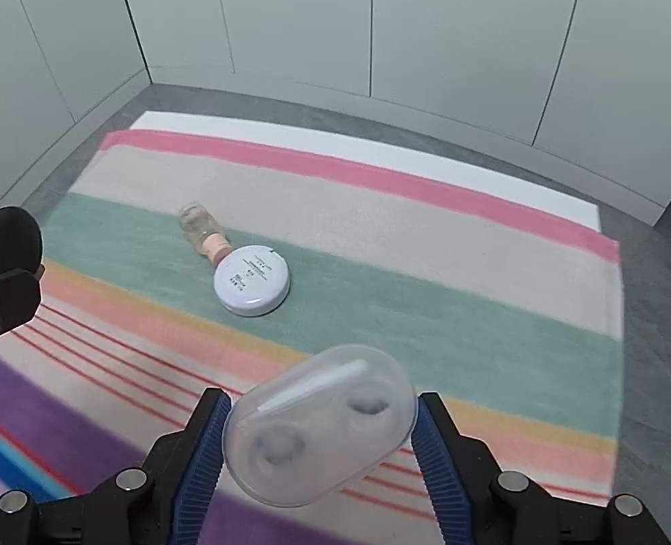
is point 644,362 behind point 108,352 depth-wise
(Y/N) Y
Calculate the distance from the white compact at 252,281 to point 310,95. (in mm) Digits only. 1054
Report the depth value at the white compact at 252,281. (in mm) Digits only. 299
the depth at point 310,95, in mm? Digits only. 1198
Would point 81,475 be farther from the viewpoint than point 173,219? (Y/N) N
